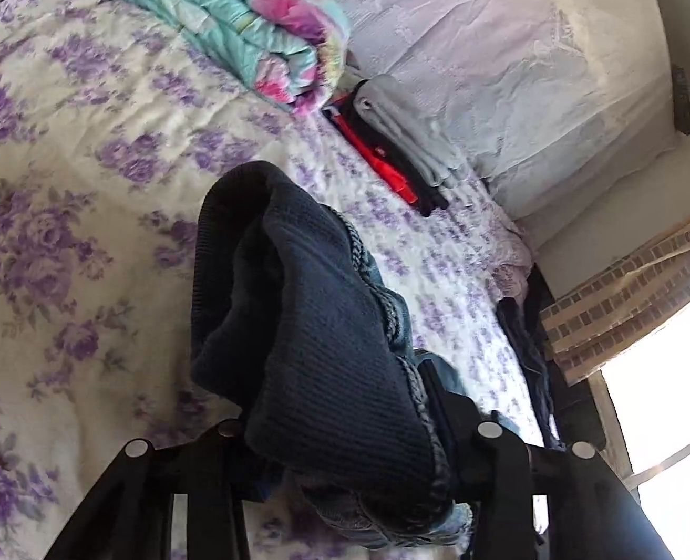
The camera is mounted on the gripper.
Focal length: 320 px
- depth of pixel column 492, row 329: 66 cm
- camera range gap pixel column 463, row 28 over pixel column 433, row 427: 48 cm
- Euclidean distance pixel column 463, row 28 to pixel column 311, row 103: 55 cm
- pixel column 311, row 103 camera range: 35 cm
- dist pixel column 492, row 329 to pixel column 193, row 94: 69 cm
- closer: pixel column 193, row 94 or pixel column 533, row 130: Pixel column 193, row 94
- viewer distance to pixel column 496, row 369: 55 cm
